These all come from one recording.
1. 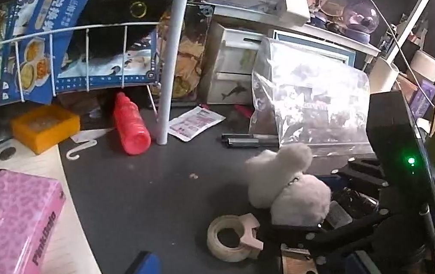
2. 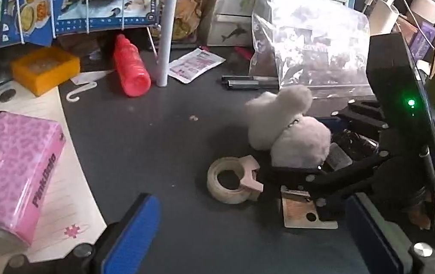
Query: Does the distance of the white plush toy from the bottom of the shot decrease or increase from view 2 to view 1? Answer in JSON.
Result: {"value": "decrease"}
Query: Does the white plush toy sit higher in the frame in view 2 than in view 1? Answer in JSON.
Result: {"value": "yes"}
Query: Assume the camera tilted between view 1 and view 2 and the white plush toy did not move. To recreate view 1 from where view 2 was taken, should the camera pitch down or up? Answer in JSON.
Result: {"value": "up"}
